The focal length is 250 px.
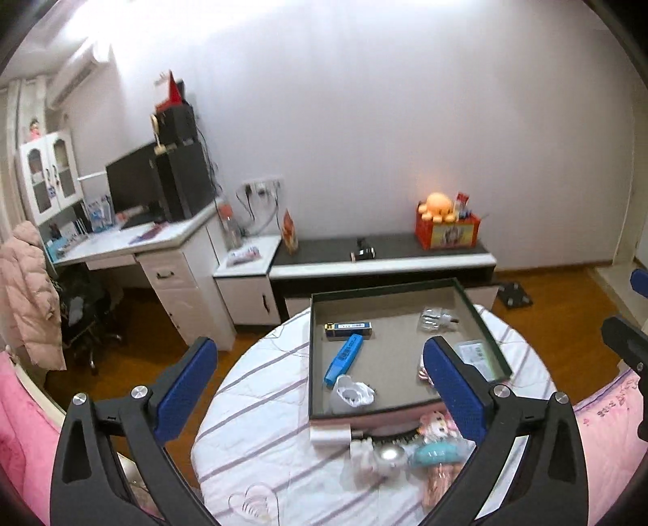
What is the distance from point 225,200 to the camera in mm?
1354

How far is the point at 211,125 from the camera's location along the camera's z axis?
3.689 ft

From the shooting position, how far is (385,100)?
1.017 meters

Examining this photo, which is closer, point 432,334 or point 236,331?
point 432,334

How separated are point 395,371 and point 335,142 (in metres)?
1.141

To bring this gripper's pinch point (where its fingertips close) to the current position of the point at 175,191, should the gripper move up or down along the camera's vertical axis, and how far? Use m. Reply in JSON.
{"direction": "up", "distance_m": 0.389}

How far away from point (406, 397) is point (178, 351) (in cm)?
145.5

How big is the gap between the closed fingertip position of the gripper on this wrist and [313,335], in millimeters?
251

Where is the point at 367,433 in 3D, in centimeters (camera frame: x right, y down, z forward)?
(6.4, 21.5, 26.4)

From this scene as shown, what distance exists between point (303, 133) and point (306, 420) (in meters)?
1.231

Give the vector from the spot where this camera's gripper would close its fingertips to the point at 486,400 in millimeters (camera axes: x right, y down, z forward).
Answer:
(54, 8, -73)

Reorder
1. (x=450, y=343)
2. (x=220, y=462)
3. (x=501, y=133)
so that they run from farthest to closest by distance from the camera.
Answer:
(x=501, y=133)
(x=450, y=343)
(x=220, y=462)

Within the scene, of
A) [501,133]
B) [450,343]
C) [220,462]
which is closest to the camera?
[220,462]

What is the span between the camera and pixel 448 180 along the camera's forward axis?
3.953ft

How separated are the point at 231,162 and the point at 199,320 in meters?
0.871

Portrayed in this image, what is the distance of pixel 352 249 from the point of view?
128.5cm

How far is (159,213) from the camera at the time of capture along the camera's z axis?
1.223 metres

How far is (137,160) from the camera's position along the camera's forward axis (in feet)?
3.507

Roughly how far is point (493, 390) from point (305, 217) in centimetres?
137.5

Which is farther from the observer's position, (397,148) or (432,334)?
(397,148)

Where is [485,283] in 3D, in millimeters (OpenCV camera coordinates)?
(879, 90, 1094)

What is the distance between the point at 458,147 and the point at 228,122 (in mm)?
1258

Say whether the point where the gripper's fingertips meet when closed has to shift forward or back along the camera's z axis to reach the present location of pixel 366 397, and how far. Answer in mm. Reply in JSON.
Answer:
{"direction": "forward", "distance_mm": 143}

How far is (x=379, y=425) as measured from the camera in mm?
266

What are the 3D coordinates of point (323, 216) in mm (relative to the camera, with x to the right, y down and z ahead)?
(32, -282, 1379)

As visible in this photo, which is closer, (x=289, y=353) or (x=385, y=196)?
(x=289, y=353)

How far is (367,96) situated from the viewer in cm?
101.6
